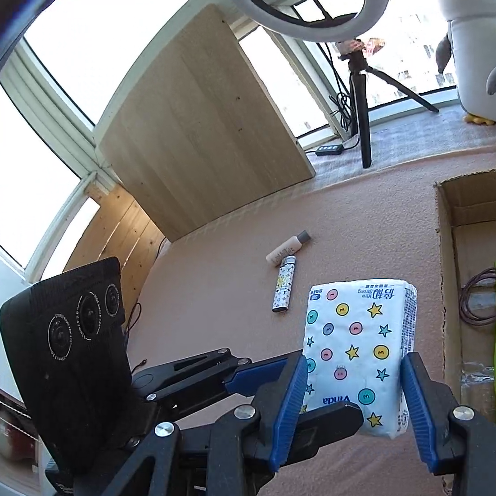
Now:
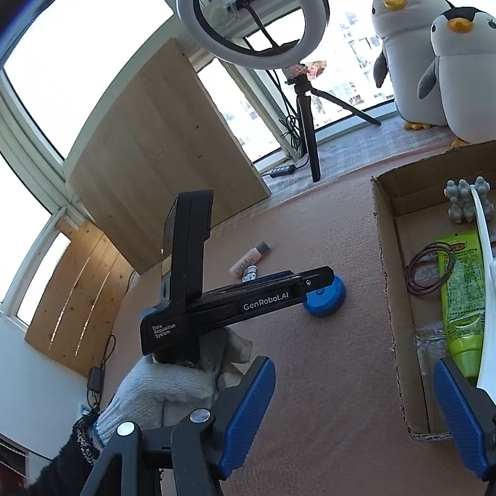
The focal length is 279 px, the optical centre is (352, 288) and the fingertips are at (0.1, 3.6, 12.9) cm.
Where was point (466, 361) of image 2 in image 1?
out of view
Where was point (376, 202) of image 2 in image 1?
[438, 213]
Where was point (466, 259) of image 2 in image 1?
out of view
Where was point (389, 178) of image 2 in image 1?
[453, 185]
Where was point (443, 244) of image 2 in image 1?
out of view
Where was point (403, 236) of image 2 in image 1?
[460, 251]
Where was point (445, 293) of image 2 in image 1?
out of view
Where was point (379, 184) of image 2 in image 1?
[442, 191]
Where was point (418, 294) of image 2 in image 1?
[471, 323]
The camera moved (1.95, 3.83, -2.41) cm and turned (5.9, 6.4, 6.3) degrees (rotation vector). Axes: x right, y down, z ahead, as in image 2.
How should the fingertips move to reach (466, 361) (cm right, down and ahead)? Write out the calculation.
In image 1: out of view, so can't triangulate
Depth by eye ≈ 17.6 cm
Right of the camera ≈ 7.8 cm
Down from the camera ≈ 5.1 cm
Offset = (right, down, depth) - fingertips = (7.8, 5.1, 17.6) - (0.1, 3.6, 12.9) = (7.7, 1.5, 4.7) cm
Between the fingers? no
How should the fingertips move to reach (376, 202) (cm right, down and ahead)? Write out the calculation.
In image 1: (438, 213)
Lens distortion: small
With the camera's turn undone = (438, 213) rotated by (-5.9, -6.4, -6.3) degrees = (397, 238)
Parallax in y = 238 - 202 = 36 px
Pixels from centre = 238 - 288 = -50 px
Depth = (focal length · move down - pixels from centre · move ahead) / parallax = (279 · 3.83 - (-50) · (-2.41)) / 36 = (1068.57 - 120.5) / 36 = 948.07 / 36 = 26.3 cm
Right of the camera ≈ 2.3 cm
Down from the camera ≈ -8.4 cm
Offset = (right, down, depth) - fingertips = (2.3, -8.4, 26.3) - (0.1, 3.6, 12.9) = (2.2, -12.0, 13.4) cm
Between the fingers? no
